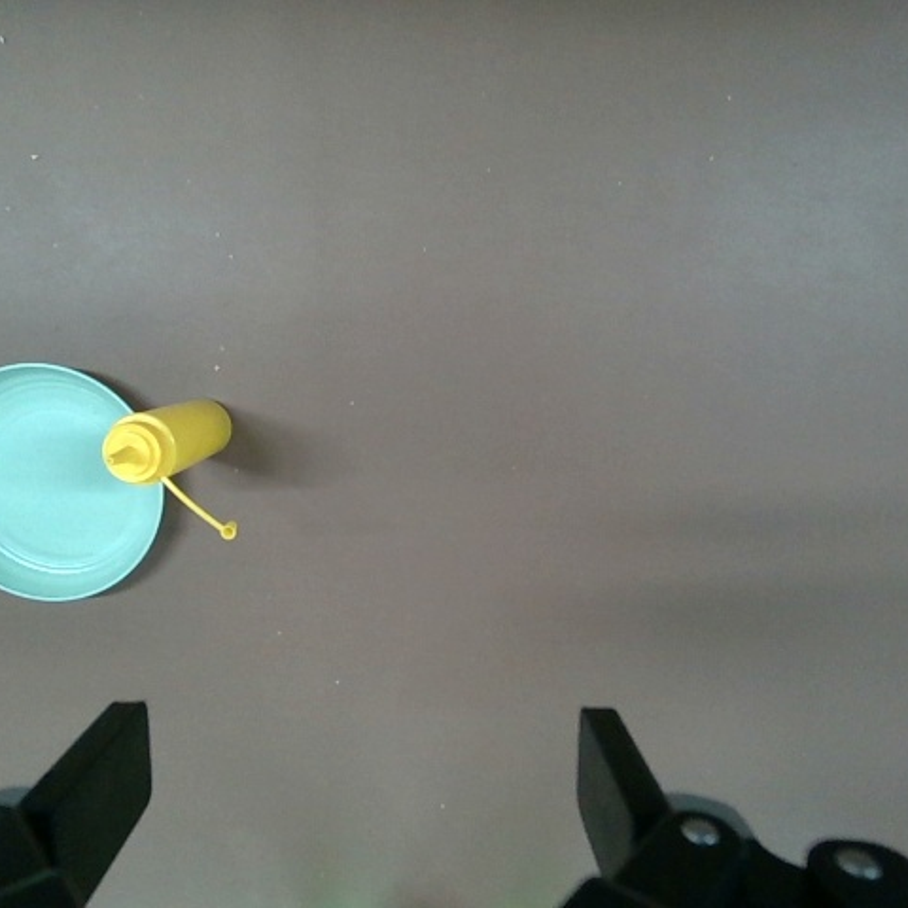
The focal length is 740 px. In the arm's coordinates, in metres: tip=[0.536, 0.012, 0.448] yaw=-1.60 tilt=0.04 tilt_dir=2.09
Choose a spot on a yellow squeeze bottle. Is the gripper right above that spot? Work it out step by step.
Yellow squeeze bottle: pixel (152, 445)
Where the gripper would land: (417, 456)
Offset right in the image ≈ -0.162 m
Offset up in the image ≈ 0.028 m
Image right, in the arm's axes = (cos(yaw), sin(yaw)) = (cos(-1.60), sin(-1.60)) = (-0.029, -1.000)
Image up, in the arm's axes = (-sin(yaw), cos(yaw)) = (1.000, -0.029)
Move = offset right × image right + offset up × image up = -0.162 × (-0.029, -1.000) + 0.028 × (1.000, -0.029) = (0.033, 0.161) m
New position = tip + move = (0.536, 0.012) + (0.033, 0.161) = (0.569, 0.173) m
Length of the move = √(0.033² + 0.161²) = 0.164 m
Lined up (within 0.02 m)? 0.164 ≥ 0.02, so no
